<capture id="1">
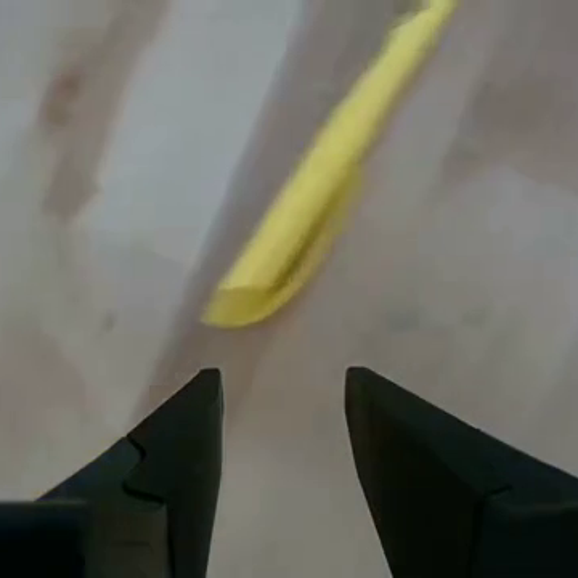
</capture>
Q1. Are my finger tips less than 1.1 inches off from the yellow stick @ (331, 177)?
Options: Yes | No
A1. No

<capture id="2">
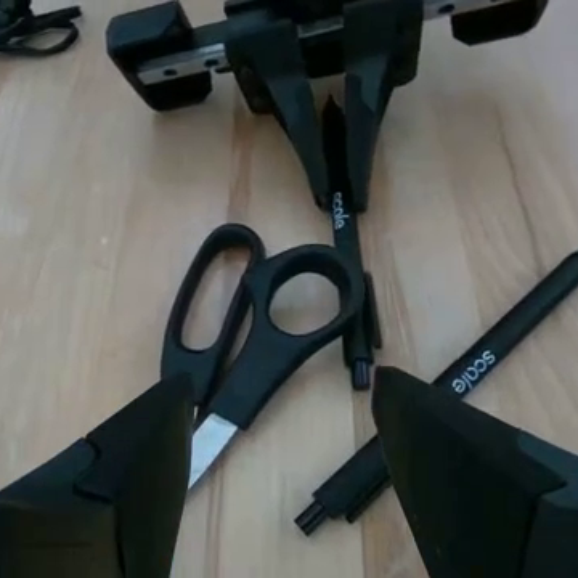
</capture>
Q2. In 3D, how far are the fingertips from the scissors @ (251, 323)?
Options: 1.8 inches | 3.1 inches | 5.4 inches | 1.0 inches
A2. 3.1 inches

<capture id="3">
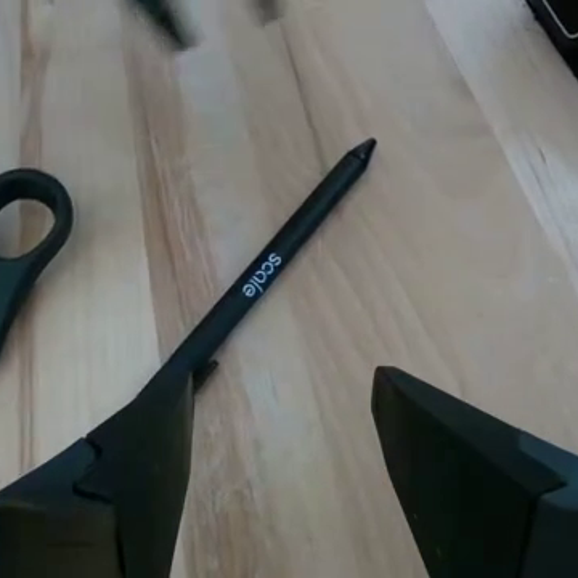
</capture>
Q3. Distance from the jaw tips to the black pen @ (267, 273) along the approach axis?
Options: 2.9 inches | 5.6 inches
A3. 2.9 inches

